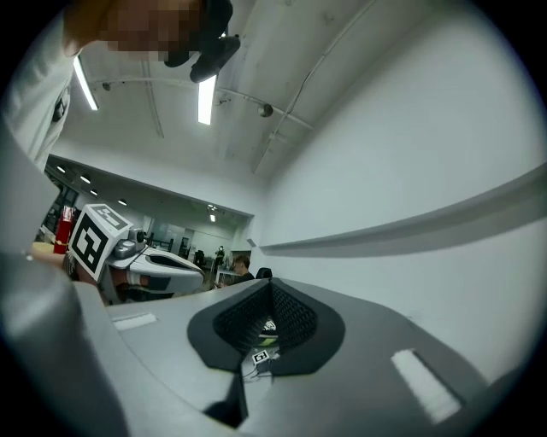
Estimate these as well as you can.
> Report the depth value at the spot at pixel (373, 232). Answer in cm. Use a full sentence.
From where the picture was taken, the spot at pixel (373, 232) is about 71.6 cm away.
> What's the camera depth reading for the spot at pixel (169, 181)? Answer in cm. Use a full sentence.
The distance from the camera to the spot at pixel (169, 181) is 213.6 cm.
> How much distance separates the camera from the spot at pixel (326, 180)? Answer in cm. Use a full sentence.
Looking through the camera, the spot at pixel (326, 180) is about 115.0 cm away.
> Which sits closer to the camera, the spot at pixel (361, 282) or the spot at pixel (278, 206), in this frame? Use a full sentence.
Of the two, the spot at pixel (361, 282) and the spot at pixel (278, 206), the one nearest the camera is the spot at pixel (361, 282).
